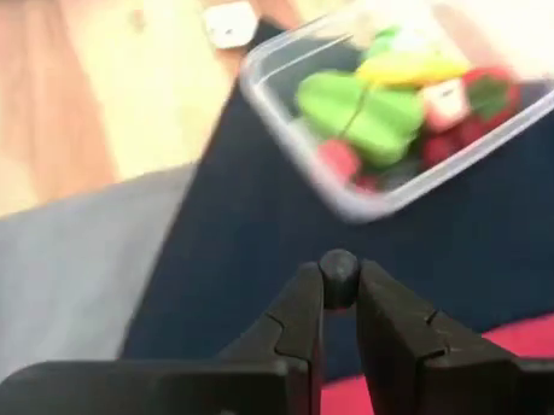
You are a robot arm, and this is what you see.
Q1. Compute the norm of the vector from the produce at (392, 101) to the surface at (400, 45). Use cm.
A1. 5.2 centimeters

Q2. I wonder if the surface at (338, 358) is further away from the camera than the surface at (190, 126).
A2. no

Q3. At what distance from the camera does the produce at (392, 101) appear (cm)?
A3. 20.9 centimeters

Q4. Camera distance of the surface at (243, 329) (cm)?
A4. 19.5 centimeters

